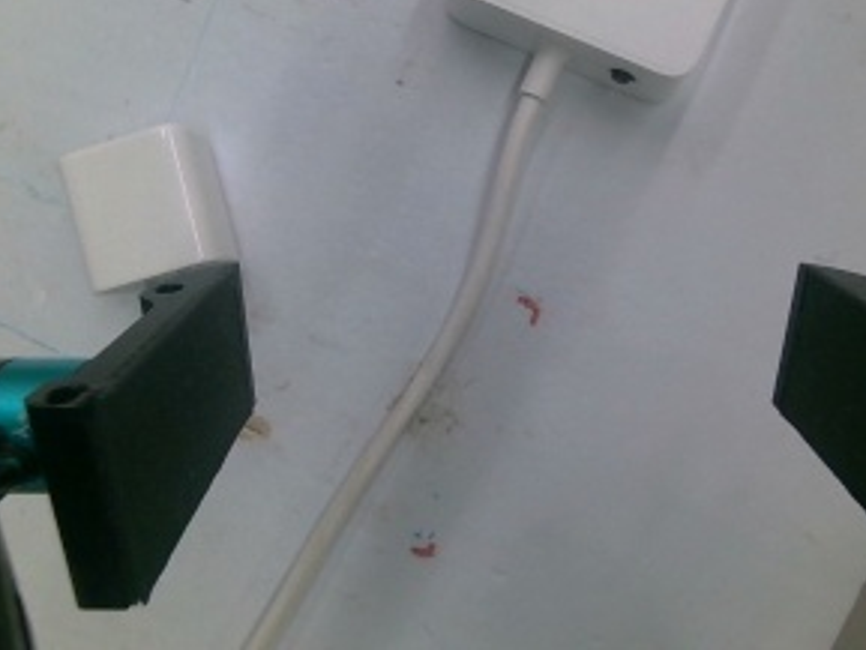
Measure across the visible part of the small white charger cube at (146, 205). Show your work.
Physical size ≈ 4.9 cm
Edges: (77, 224), (222, 185)
Size in pixels = √((222 - 77)² + (224 - 185)²) = 150 px
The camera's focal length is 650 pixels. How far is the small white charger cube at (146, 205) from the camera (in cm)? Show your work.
Depth = focal length × physical size / size in pixels = 650 × 4.9 / 150 = 21.2 cm
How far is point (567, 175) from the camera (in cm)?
22.7
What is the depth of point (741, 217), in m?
0.22
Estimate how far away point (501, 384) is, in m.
0.23
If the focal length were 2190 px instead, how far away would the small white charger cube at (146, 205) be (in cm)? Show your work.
Depth = focal length × physical size / size in pixels = 2190 × 4.9 / 150 = 71.5 cm
